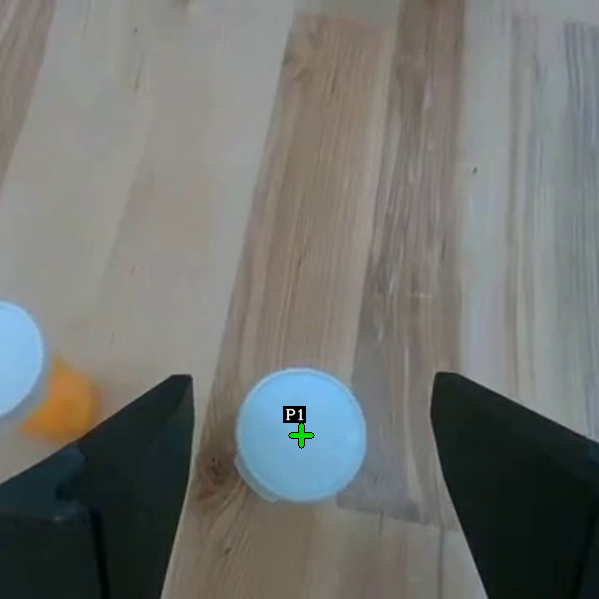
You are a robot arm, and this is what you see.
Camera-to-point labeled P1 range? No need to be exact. 11 cm
